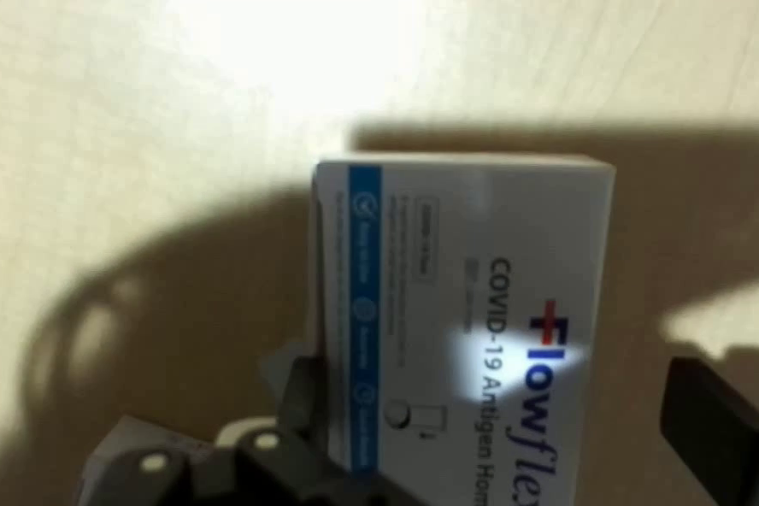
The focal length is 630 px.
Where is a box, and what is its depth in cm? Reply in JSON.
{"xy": [463, 233], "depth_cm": 14.3}
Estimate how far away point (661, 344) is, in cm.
20.9
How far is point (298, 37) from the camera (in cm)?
18.4
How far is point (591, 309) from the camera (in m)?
0.148
